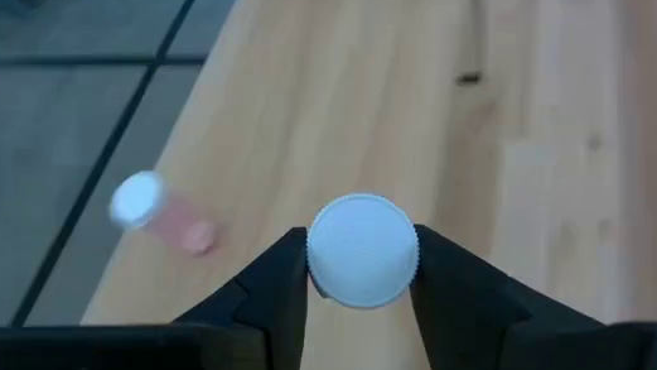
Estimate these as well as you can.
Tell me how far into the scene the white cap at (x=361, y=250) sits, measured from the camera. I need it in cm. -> 9.3 cm.
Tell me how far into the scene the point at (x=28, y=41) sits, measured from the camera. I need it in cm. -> 233.5 cm.
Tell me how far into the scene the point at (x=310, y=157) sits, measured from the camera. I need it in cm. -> 25.0 cm.
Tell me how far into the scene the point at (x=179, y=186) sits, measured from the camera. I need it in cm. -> 27.2 cm.
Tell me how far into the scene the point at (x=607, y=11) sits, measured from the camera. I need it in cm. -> 40.3 cm.
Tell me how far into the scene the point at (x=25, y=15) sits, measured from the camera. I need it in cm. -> 249.8 cm.
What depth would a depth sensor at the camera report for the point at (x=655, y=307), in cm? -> 29.0 cm.
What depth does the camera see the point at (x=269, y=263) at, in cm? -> 8.2 cm.
